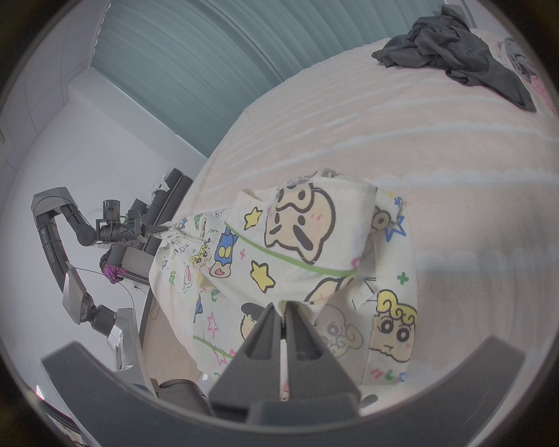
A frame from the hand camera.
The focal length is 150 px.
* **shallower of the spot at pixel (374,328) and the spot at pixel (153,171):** the spot at pixel (374,328)
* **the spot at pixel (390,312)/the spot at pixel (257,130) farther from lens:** the spot at pixel (257,130)
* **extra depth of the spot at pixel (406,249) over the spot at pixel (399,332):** 2.2 cm
